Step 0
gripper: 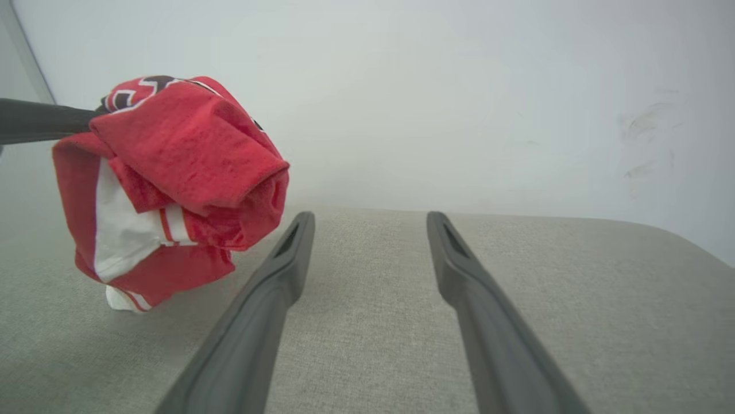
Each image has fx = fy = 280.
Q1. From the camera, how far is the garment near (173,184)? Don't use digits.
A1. Six inches.

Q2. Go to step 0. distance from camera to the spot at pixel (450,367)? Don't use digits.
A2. Eight inches.

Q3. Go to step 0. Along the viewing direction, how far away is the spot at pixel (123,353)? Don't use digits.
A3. Nine inches.

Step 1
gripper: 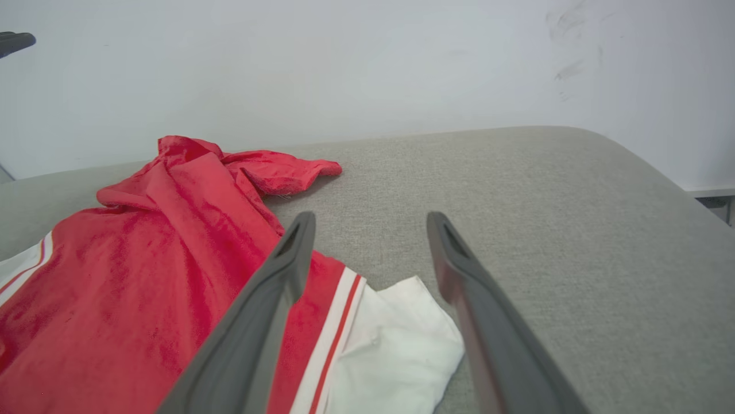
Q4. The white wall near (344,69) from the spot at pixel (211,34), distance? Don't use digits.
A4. Ten inches.

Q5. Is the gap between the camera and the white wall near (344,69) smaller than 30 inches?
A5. Yep.

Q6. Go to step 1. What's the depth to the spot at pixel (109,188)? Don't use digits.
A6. Twelve inches.

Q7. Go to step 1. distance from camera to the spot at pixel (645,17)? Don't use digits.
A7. Seventeen inches.

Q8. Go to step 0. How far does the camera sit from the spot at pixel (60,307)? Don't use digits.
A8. Eleven inches.

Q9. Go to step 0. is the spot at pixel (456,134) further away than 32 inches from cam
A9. Nope.

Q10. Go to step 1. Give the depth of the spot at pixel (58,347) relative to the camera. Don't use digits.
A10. Seven inches.

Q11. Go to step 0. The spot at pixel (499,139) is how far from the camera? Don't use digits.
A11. Twenty-one inches.

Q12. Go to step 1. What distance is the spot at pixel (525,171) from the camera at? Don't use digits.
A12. Twelve inches.

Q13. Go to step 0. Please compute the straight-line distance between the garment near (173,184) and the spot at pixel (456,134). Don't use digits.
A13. Twenty inches.

